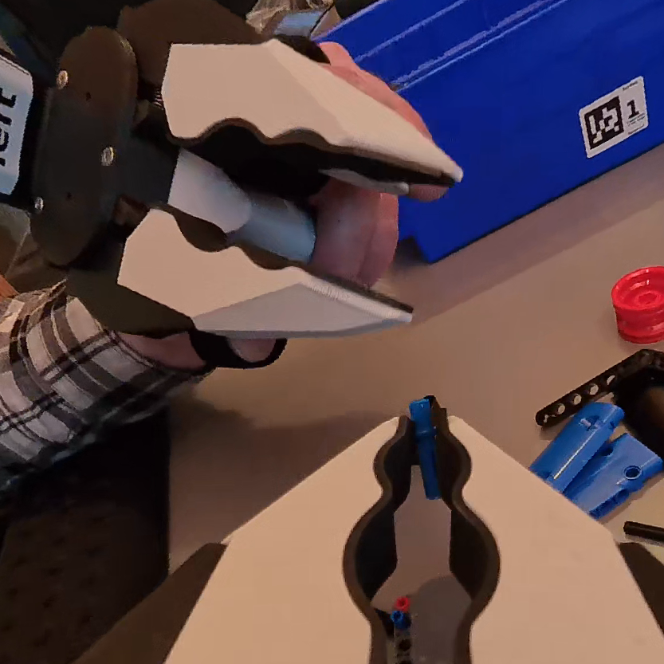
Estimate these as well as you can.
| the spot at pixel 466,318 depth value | 36.8 cm |
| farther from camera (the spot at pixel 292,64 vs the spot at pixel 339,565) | the spot at pixel 292,64 |
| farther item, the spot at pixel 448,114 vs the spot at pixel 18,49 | the spot at pixel 18,49 |
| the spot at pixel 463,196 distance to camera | 40.8 cm |
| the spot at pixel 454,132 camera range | 38.5 cm |
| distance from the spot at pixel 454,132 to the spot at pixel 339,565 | 33.7 cm |
